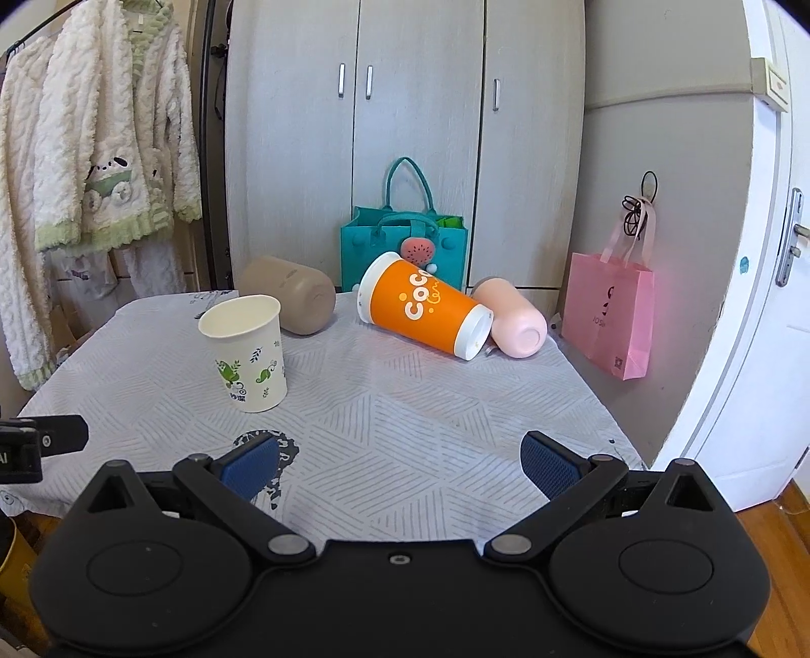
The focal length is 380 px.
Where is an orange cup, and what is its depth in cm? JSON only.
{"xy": [422, 306], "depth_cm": 38.2}
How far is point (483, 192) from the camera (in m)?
1.002
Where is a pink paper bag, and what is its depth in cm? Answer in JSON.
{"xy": [610, 314], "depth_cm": 82.0}
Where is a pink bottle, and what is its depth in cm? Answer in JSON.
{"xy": [512, 316], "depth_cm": 38.2}
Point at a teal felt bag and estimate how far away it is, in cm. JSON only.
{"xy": [397, 240], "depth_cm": 83.0}
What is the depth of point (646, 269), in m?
0.708
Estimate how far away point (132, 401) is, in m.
0.286
